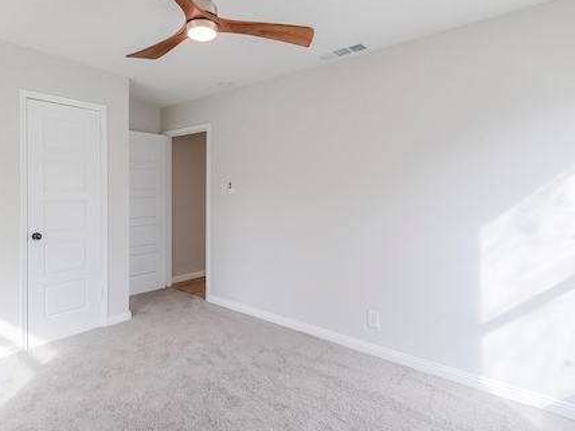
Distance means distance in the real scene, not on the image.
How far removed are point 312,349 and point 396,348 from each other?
67 cm

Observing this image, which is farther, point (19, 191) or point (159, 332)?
point (159, 332)

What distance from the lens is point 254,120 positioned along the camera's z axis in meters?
3.83

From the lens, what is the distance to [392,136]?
3025 mm

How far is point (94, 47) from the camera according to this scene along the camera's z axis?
8.81ft

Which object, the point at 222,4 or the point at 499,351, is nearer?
the point at 222,4

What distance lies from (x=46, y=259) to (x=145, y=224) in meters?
1.62

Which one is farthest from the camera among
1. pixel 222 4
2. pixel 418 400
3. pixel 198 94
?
pixel 198 94

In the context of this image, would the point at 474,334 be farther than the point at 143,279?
No

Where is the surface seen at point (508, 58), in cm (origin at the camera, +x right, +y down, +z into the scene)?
(142, -104, 259)

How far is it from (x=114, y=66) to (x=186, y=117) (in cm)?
133

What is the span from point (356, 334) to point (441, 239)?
3.58 ft

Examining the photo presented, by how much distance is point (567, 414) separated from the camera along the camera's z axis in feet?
8.27

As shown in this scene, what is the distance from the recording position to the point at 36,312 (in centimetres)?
283

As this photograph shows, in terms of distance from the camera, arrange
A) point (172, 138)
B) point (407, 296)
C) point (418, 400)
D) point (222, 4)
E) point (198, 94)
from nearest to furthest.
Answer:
point (222, 4) < point (418, 400) < point (407, 296) < point (198, 94) < point (172, 138)

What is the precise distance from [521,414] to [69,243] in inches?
141

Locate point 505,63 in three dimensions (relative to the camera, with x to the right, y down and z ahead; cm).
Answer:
(141, -101, 260)

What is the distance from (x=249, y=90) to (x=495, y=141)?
2322 mm

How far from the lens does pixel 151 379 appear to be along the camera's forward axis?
248 centimetres

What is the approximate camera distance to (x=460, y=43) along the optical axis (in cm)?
273

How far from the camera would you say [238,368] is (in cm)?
276

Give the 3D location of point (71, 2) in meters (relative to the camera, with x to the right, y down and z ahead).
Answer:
(-1.36, -1.35, 2.02)

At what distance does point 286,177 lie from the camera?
3.64 m
